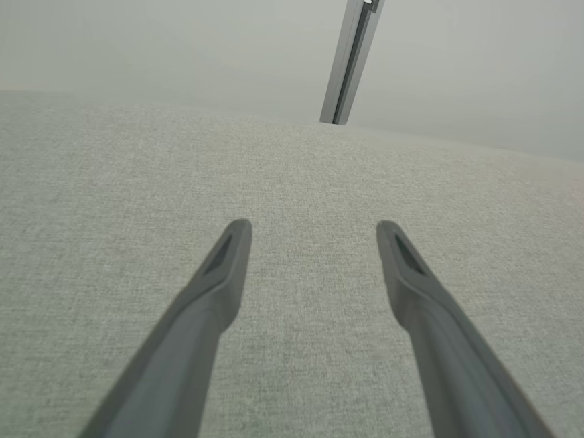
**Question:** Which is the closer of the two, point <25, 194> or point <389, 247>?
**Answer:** point <389, 247>

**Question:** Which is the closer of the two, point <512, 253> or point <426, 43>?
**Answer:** point <512, 253>

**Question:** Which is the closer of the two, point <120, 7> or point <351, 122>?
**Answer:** point <120, 7>

